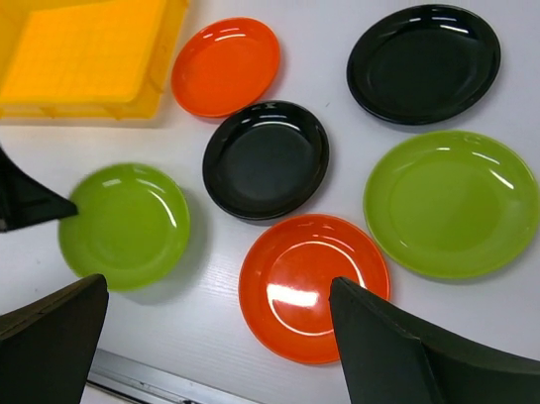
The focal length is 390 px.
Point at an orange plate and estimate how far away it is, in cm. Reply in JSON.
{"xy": [292, 264], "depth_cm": 41.7}
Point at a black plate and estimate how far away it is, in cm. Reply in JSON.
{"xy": [424, 63], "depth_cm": 42.8}
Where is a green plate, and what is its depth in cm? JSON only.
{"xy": [451, 197], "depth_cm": 38.1}
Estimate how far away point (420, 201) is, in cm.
39.0
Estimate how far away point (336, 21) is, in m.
0.49
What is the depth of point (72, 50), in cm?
63.8
